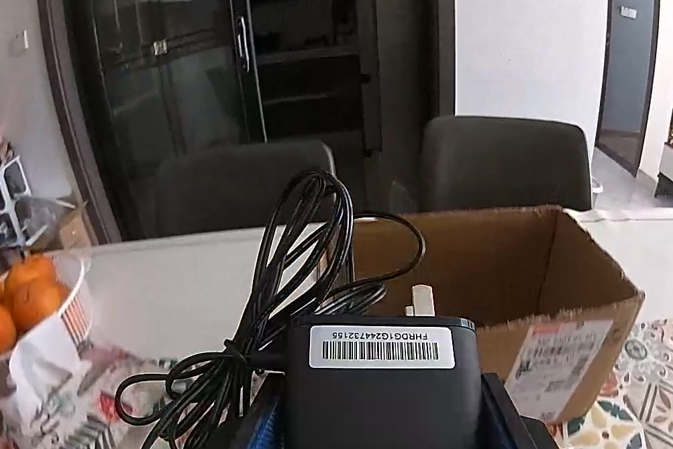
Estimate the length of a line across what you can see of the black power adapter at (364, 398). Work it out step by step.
Physical size ≈ 5.1 cm
Edge pixels: (283, 399), (482, 397)
Apparent size = √((482 − 283)² + (399 − 397)²) = 199 px
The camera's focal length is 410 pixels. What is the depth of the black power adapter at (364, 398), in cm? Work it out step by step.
Depth = focal length × physical size / apparent size = 410 × 5.1 / 199 = 10.5 cm
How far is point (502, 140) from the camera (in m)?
0.812
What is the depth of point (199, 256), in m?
0.626
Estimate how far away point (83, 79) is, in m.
1.226
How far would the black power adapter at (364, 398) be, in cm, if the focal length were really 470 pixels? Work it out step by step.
Depth = focal length × physical size / apparent size = 470 × 5.1 / 199 = 12.0 cm
